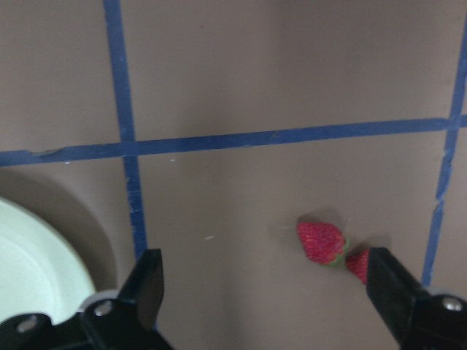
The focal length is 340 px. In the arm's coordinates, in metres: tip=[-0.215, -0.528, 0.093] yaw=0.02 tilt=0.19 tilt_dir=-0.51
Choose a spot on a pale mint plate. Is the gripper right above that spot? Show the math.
Pale mint plate: pixel (44, 276)
Spot straight below the gripper: (237, 190)
Offset right in the image ≈ -0.136 m
Offset up in the image ≈ -0.051 m
Image right, in the arm's axes = (cos(yaw), sin(yaw)) = (cos(0.02), sin(0.02)) = (1.000, 0.020)
Image up, in the arm's axes = (-sin(yaw), cos(yaw)) = (-0.020, 1.000)
Move = offset right × image right + offset up × image up = -0.136 × (1.000, 0.020) + (-0.051) × (-0.020, 1.000) = (-0.135, -0.054) m
Goal = tip + move = (-0.215, -0.528) + (-0.135, -0.054) = (-0.350, -0.582) m
Distance to move = √((-0.135)² + (-0.054)²) = 0.145 m
Lined up (within 0.02 m)? 0.145 ≥ 0.02, so no
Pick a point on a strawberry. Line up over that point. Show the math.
Strawberry: pixel (325, 244)
Spot straight below the gripper: (237, 190)
Offset right in the image ≈ 0.059 m
Offset up in the image ≈ -0.036 m
Image right, in the arm's axes = (cos(yaw), sin(yaw)) = (cos(0.02), sin(0.02)) = (1.000, 0.020)
Image up, in the arm's axes = (-sin(yaw), cos(yaw)) = (-0.020, 1.000)
Move = offset right × image right + offset up × image up = 0.059 × (1.000, 0.020) + (-0.036) × (-0.020, 1.000) = (0.060, -0.035) m
Goal = tip + move = (-0.215, -0.528) + (0.060, -0.035) = (-0.155, -0.563) m
Distance to move = √(0.060² + (-0.035)²) = 0.069 m
Lined up before the move (within 0.02 m)? 0.069 ≥ 0.02, so no
